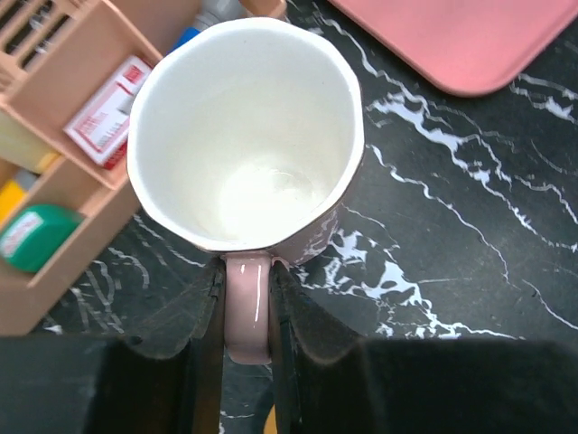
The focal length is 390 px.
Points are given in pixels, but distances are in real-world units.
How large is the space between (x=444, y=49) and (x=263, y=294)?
23.5 cm

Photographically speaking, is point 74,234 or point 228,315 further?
point 74,234

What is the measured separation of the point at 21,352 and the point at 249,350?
3.89 inches

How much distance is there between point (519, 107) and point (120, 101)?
263 mm

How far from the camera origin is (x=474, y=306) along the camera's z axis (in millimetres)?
254

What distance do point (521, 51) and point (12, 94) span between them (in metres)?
0.318

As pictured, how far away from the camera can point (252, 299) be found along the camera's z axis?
0.126 meters

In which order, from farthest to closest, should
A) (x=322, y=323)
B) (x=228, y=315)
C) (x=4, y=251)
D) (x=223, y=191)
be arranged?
(x=4, y=251) > (x=223, y=191) > (x=228, y=315) > (x=322, y=323)

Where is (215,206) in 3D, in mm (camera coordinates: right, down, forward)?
(-33, -5, 173)

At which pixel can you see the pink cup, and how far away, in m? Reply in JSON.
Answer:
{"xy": [243, 136], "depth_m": 0.171}

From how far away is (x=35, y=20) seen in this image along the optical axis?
0.987 feet

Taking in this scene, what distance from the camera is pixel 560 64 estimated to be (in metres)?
0.274

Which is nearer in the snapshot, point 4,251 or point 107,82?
point 4,251

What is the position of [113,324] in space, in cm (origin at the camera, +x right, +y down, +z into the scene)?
(-12.5, 7.6, 26.6)

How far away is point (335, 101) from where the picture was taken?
14.1cm

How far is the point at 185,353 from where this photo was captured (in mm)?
61

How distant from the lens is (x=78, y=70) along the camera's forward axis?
0.744 feet

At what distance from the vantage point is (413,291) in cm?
25.7
